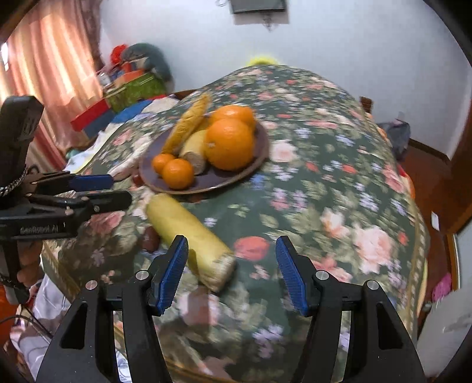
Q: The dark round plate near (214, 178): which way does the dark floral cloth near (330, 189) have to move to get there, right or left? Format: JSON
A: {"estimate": "left"}
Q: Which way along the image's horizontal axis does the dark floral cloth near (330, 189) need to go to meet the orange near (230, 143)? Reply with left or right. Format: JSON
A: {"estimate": "left"}
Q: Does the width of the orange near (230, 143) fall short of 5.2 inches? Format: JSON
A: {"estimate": true}
